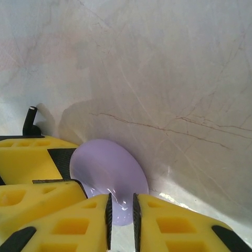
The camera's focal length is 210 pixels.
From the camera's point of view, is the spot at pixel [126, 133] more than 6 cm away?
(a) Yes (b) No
(a) Yes
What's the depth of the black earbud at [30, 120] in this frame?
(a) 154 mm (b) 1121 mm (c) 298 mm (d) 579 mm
(a) 154 mm
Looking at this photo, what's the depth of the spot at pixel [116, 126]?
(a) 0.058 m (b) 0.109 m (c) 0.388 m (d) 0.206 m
(b) 0.109 m
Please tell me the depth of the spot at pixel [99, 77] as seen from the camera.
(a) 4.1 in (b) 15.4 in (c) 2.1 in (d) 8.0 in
(a) 4.1 in
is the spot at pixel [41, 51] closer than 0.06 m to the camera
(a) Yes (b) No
(b) No
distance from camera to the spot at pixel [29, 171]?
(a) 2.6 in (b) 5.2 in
(b) 5.2 in
